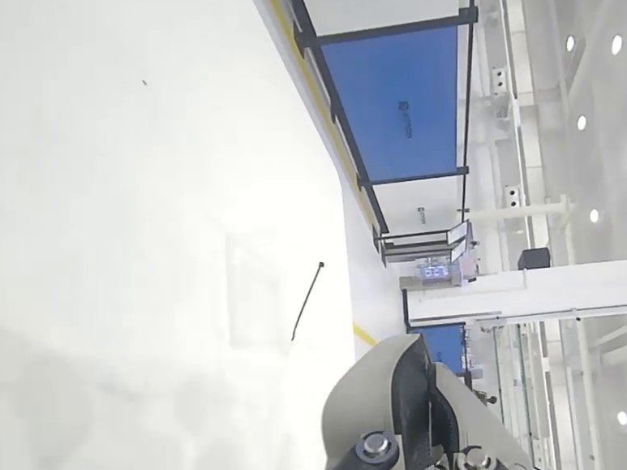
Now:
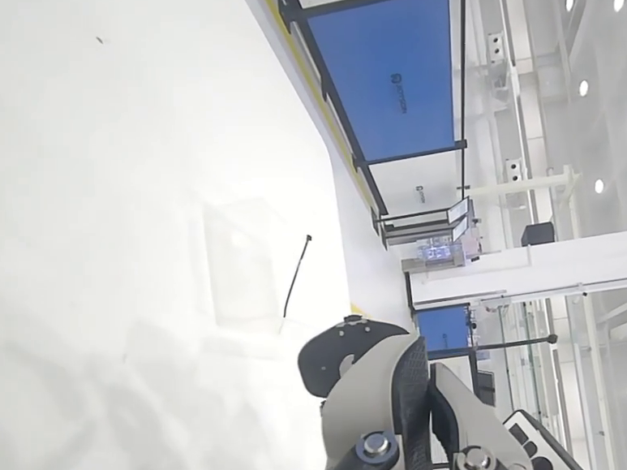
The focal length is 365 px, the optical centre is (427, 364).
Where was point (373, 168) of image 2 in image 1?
[377, 188]
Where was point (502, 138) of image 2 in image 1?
[502, 166]
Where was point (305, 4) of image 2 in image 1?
[319, 32]
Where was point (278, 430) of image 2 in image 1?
[280, 448]
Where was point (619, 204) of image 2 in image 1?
[613, 234]
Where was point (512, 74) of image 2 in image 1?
[513, 106]
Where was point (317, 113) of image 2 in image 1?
[326, 135]
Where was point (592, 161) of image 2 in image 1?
[588, 191]
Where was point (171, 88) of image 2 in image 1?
[202, 125]
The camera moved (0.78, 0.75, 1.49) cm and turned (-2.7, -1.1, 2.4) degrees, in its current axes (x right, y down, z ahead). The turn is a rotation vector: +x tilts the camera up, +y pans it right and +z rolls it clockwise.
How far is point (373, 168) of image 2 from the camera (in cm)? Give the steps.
In image 1: (377, 188)
Lens distortion: small
Corrected for the turn = (377, 188) rotated by (2.7, 1.1, -2.4) degrees = (375, 169)
Parallax in x = 375 − 373 = 2 px, too small to triangulate
Depth by eye ≈ 307.5 cm
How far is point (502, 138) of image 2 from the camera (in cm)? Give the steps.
In image 1: (502, 166)
Lens distortion: small
Corrected for the turn = (502, 166) rotated by (2.7, 1.1, -2.4) degrees = (503, 139)
Parallax in x = 503 − 502 = 1 px, too small to triangulate
Depth by eye ≈ 450.3 cm
